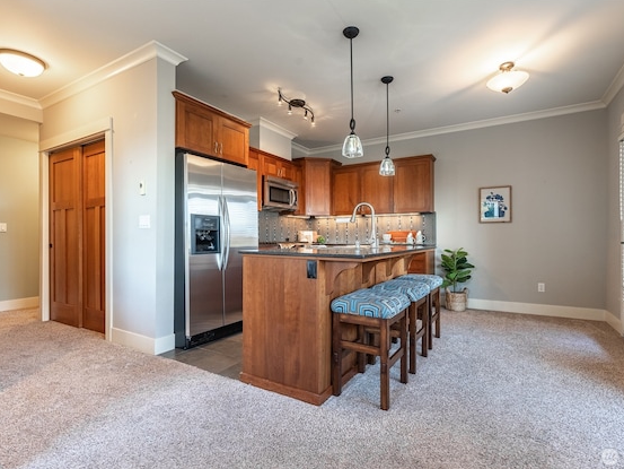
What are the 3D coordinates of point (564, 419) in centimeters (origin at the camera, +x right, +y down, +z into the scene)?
(140, 102, 174)

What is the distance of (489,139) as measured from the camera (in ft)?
14.7

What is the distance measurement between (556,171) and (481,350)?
2785 millimetres

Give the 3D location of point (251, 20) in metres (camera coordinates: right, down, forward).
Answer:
(-0.46, -1.61, 2.47)

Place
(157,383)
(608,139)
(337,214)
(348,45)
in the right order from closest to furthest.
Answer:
(157,383) → (348,45) → (608,139) → (337,214)

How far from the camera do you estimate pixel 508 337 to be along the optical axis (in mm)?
3190

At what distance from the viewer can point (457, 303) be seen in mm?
4392

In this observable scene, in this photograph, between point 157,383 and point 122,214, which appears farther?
point 122,214

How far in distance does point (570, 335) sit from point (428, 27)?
326cm

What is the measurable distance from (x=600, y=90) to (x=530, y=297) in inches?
101

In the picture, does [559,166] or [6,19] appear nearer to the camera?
[6,19]

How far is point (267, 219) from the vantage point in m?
5.16

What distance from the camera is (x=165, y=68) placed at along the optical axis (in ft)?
9.69

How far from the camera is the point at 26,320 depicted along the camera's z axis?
4058 millimetres

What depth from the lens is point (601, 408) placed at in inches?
72.6

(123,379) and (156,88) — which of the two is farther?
(156,88)

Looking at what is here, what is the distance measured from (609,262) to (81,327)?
6.10 meters

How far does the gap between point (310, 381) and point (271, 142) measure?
11.9 ft

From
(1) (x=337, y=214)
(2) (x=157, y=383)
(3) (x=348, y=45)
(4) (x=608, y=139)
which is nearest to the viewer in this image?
(2) (x=157, y=383)

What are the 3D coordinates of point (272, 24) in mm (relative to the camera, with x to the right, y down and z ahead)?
(-299, -1609, 2506)

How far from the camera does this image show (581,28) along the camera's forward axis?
8.04 feet

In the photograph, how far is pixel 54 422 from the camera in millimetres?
1827

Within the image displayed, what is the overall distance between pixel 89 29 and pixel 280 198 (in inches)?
106
